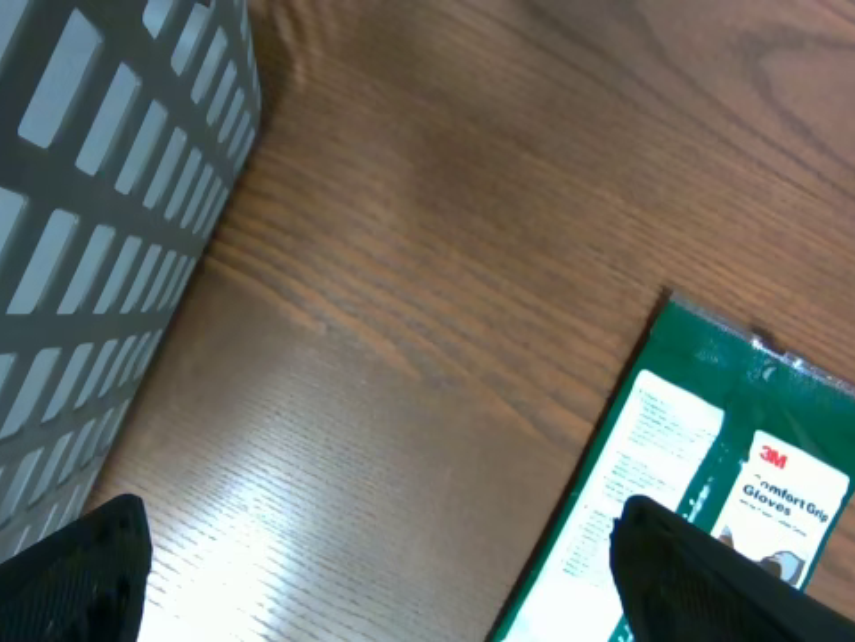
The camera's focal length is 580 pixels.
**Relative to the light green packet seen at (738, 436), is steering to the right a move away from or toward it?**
Toward.

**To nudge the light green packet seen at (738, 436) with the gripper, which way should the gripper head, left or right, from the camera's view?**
Right.

